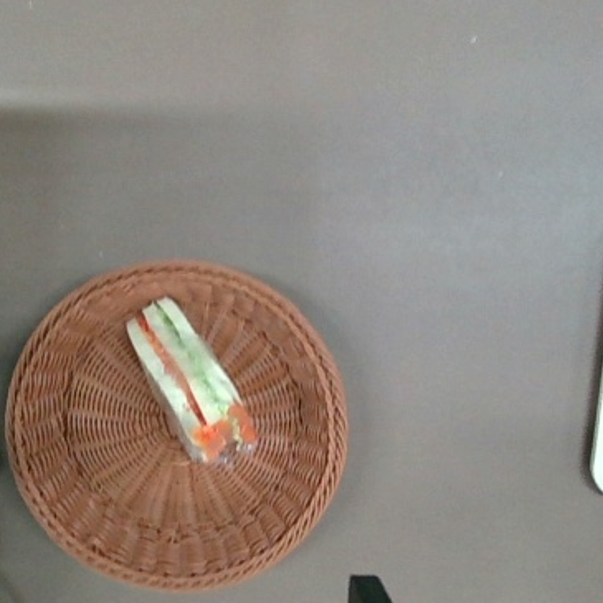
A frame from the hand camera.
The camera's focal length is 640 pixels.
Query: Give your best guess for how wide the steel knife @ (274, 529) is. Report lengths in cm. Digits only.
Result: not visible
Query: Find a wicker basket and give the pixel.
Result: (80, 493)
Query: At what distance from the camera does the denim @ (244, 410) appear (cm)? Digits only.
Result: denim not found
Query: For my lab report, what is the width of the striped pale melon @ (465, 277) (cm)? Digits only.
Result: not in frame
